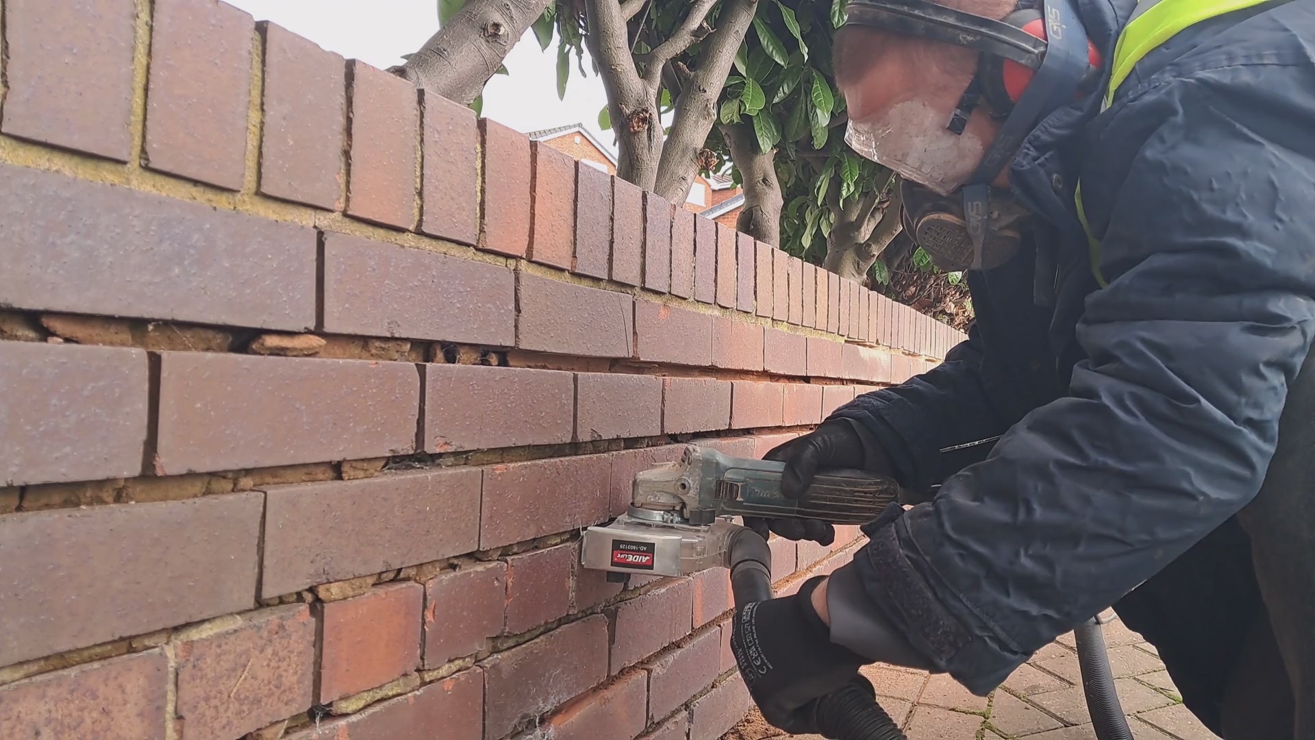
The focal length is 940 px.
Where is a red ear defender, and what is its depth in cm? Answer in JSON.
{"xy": [1014, 72], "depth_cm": 75.2}
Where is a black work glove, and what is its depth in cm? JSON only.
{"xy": [789, 657], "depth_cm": 69.0}
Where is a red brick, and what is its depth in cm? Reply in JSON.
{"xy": [281, 410], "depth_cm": 62.4}
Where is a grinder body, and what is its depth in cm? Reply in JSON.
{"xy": [705, 506], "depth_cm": 93.0}
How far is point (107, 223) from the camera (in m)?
0.542
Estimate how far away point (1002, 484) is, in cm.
61.6
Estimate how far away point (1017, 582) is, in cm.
59.7
